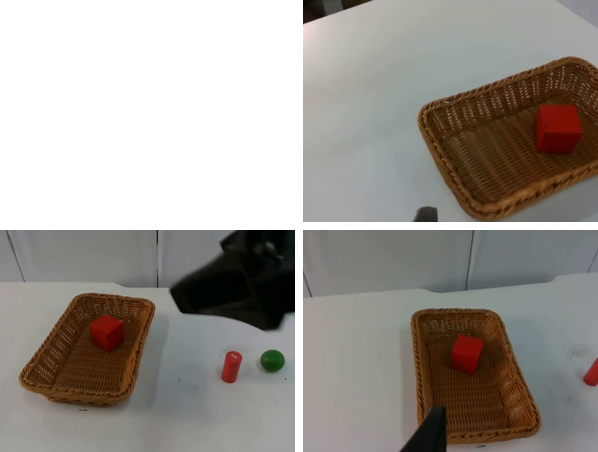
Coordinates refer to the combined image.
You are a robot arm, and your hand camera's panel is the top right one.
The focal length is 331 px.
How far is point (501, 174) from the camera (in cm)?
46.3
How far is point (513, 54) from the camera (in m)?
0.629
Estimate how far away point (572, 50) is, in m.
0.633
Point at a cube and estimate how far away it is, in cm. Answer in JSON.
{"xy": [557, 128], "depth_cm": 44.2}
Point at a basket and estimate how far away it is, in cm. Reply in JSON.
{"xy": [441, 158], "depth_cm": 42.6}
